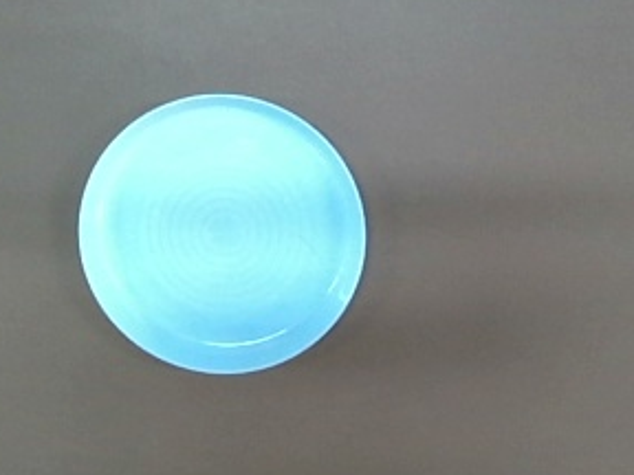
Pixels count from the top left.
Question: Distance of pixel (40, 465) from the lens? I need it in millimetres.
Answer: The estimated depth of pixel (40, 465) from the camera is 609 millimeters.

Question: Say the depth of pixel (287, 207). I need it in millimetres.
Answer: The z-distance from the camera to pixel (287, 207) is 567 millimeters.

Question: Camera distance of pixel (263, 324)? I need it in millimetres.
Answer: Pixel (263, 324) lies at roughly 583 millimeters from the camera.

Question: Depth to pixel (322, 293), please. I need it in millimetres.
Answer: Relative to the camera, pixel (322, 293) sits at a depth of 578 millimeters.

